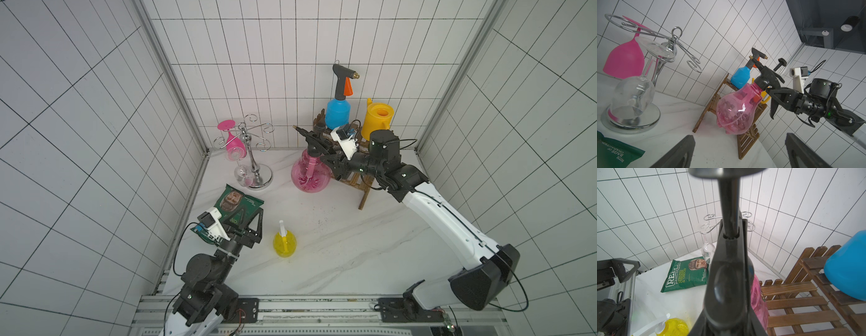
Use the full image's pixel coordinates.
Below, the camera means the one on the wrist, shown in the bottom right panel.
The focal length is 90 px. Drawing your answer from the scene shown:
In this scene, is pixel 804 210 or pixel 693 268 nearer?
pixel 804 210

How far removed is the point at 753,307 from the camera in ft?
0.416

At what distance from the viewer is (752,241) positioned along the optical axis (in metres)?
0.672

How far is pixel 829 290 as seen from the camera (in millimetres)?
202

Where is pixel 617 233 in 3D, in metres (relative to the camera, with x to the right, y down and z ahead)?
(-0.561, -0.089, 0.477)

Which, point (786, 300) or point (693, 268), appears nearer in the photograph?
point (786, 300)

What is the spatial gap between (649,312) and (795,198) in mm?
785

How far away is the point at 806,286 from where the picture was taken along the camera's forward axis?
0.330 m

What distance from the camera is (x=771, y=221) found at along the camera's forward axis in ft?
1.634

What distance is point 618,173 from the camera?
0.385 m

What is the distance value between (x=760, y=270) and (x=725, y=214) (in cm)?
56.7

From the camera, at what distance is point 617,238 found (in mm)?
486

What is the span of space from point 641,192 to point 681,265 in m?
0.386

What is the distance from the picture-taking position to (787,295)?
318 mm

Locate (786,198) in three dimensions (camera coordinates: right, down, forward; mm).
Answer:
(251, -214, 399)

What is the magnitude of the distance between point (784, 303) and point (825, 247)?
0.188 m

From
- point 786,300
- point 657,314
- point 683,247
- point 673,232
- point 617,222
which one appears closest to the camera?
point 786,300
